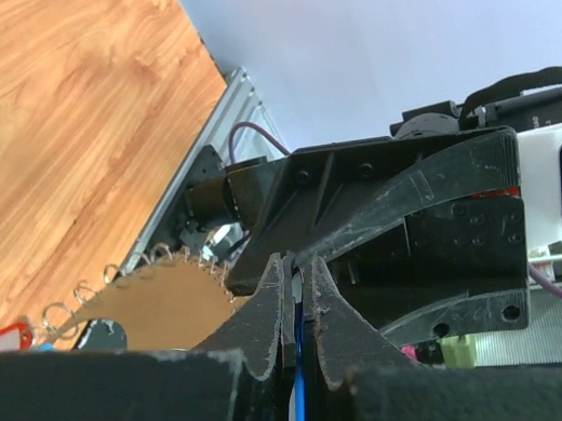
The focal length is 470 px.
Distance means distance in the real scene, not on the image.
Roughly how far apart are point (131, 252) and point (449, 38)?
0.56m

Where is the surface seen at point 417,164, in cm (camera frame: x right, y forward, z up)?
(5.3, 17.9, 1.8)

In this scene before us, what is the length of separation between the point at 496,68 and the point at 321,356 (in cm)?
77.6

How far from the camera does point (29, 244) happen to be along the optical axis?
410mm

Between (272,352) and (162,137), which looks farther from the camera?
(162,137)

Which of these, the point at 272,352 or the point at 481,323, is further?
the point at 481,323

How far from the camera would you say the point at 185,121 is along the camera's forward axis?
64.6 cm

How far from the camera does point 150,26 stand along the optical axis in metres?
0.62

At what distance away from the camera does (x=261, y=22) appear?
0.75 metres

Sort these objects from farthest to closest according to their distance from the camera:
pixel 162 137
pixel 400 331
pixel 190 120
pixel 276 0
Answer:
pixel 276 0 → pixel 190 120 → pixel 162 137 → pixel 400 331

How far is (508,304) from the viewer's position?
198 mm

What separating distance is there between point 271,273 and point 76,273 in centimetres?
38.0

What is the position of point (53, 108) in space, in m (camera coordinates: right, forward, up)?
(-0.219, 0.459, 0.099)

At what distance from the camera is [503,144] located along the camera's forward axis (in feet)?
0.58

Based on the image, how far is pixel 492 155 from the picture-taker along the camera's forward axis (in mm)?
178

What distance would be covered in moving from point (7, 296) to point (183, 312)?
268mm

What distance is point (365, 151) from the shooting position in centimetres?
20.3

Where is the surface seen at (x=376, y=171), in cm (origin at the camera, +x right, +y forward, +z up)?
(4.2, 20.4, 1.7)

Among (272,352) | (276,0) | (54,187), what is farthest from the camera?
(276,0)

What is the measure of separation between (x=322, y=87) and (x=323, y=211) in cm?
66.1

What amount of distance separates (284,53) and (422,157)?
25.11 inches

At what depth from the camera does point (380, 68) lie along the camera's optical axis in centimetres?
76.5

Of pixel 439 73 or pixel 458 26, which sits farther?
pixel 439 73
